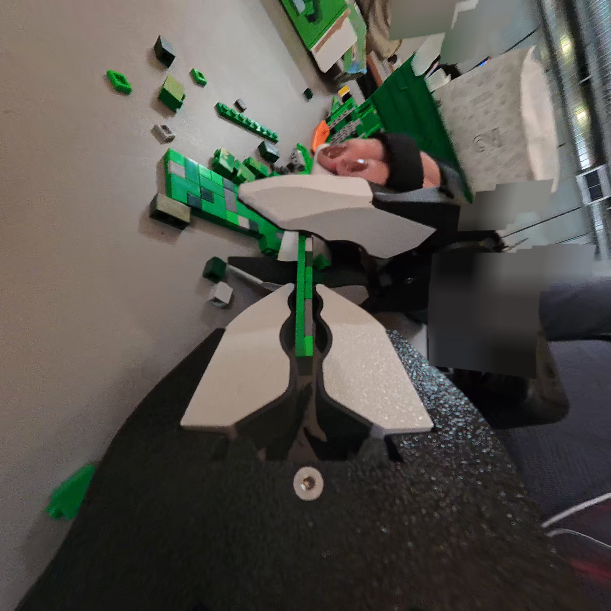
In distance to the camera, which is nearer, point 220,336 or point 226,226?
point 220,336

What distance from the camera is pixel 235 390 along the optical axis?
0.072 meters

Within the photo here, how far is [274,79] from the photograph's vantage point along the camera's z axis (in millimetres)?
283

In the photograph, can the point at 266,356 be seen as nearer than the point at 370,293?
Yes

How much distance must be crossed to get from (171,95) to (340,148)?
10.4 cm

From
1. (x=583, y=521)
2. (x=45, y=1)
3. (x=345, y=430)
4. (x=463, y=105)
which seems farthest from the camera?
(x=463, y=105)

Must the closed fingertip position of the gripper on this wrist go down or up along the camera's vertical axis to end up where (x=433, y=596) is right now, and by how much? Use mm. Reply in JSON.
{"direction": "down", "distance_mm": 52}

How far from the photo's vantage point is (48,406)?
0.078 m

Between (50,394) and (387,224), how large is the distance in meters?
0.138

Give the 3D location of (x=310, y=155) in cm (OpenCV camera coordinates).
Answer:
(0.6, -17.2, 29.3)

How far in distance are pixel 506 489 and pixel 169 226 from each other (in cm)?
15.3

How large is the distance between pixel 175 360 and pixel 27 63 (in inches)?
5.23

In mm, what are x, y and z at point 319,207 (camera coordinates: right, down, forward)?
(6, -40, 106)

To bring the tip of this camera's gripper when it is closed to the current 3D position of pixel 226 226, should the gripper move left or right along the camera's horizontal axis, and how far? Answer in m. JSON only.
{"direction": "left", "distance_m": 0.048}

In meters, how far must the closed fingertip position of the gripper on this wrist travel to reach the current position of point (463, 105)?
0.467

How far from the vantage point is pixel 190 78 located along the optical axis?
0.176 meters

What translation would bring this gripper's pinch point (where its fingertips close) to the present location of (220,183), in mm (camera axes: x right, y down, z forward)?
(-52, -65, 13)

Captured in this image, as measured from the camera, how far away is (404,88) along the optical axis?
42.6 centimetres

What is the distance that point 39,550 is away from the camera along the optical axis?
6.8 centimetres

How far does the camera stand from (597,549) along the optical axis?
16.7 cm

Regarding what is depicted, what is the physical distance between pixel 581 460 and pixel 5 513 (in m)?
0.328

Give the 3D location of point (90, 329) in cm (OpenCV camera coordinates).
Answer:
(-7.7, 0.8, 9.2)

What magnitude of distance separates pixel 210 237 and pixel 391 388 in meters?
0.123

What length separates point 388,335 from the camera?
0.093 m

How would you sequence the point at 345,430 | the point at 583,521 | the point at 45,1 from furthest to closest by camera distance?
the point at 583,521
the point at 45,1
the point at 345,430

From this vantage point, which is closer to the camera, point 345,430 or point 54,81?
point 345,430

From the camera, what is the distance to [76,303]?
0.297ft
